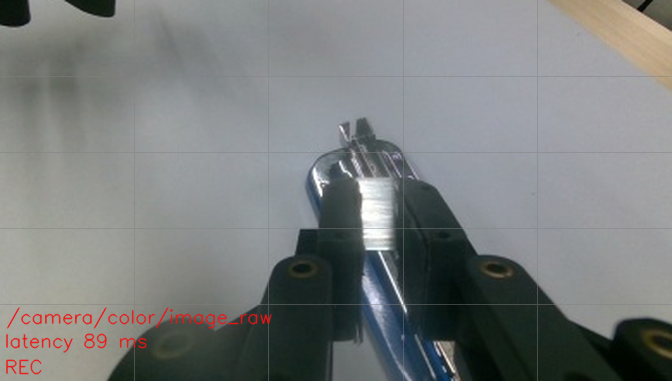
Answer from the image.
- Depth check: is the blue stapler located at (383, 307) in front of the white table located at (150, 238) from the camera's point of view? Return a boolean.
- true
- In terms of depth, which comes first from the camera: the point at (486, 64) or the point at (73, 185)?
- the point at (73, 185)
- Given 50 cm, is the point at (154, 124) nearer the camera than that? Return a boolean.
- true
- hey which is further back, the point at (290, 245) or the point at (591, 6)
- the point at (591, 6)
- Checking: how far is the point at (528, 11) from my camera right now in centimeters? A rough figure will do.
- approx. 31 cm
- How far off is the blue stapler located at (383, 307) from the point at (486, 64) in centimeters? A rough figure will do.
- approx. 20 cm
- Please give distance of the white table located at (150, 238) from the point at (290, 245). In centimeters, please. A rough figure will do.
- approx. 7 cm
